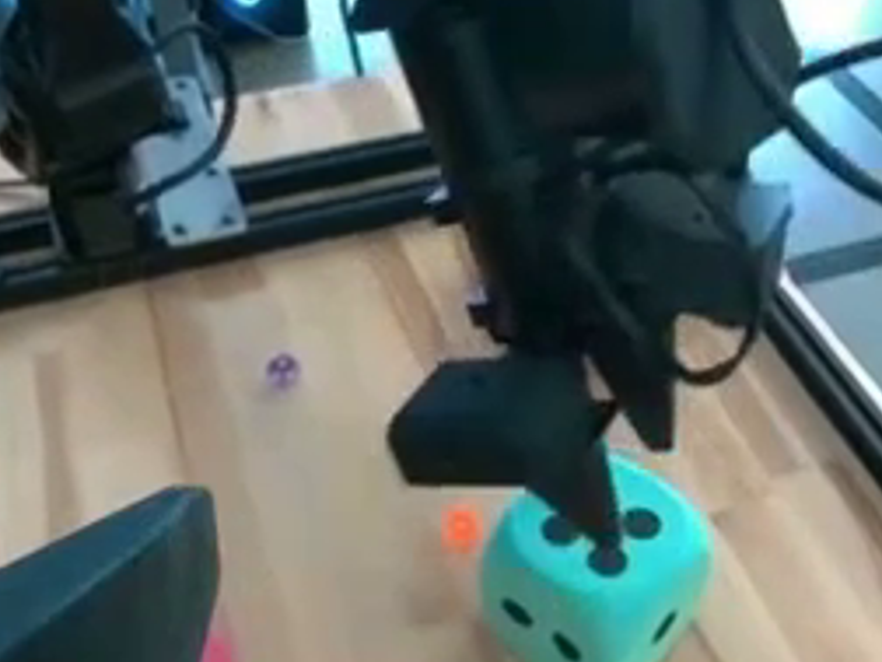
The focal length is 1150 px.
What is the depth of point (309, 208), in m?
0.757
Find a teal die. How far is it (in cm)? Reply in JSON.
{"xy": [589, 607], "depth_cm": 47.9}
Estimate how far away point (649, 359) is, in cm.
44.6
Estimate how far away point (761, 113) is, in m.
0.330
